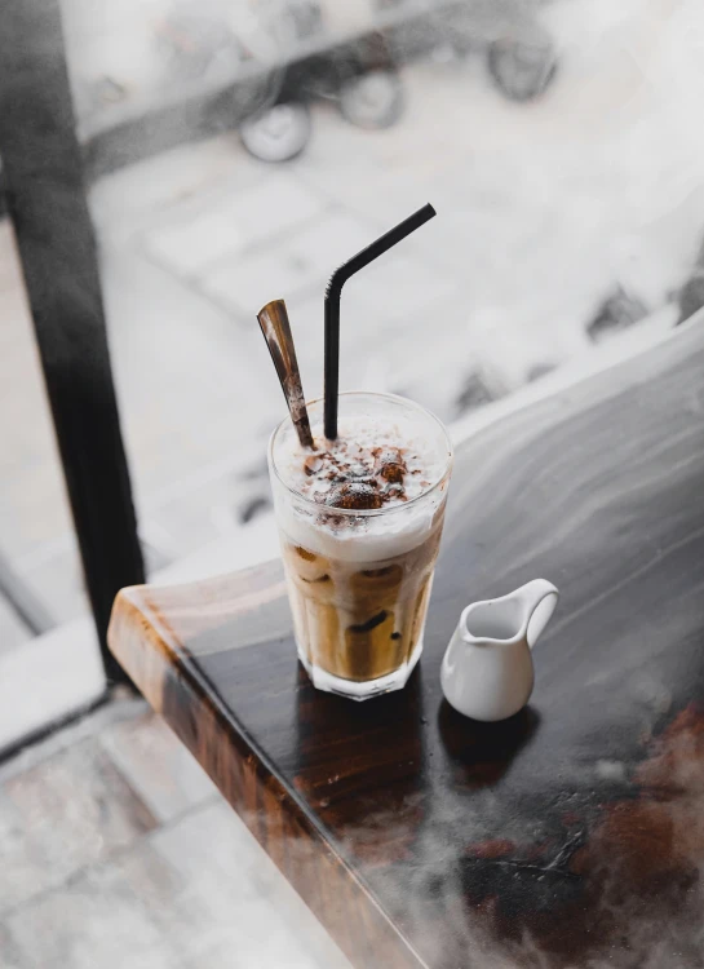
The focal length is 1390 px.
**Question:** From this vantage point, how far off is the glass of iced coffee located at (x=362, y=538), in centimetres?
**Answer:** It's roughly 63.1 cm from the lens.

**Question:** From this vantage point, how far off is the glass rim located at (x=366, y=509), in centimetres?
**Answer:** It's roughly 62.4 cm from the lens.

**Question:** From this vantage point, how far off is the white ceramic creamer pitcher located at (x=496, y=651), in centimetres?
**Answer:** It's roughly 65.1 cm from the lens.

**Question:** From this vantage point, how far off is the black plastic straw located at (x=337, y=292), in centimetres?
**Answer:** It's roughly 61.1 cm from the lens.

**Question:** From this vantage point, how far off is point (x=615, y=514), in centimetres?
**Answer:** It's roughly 79.0 cm from the lens.

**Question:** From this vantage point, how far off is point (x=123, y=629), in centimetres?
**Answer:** It's roughly 73.8 cm from the lens.

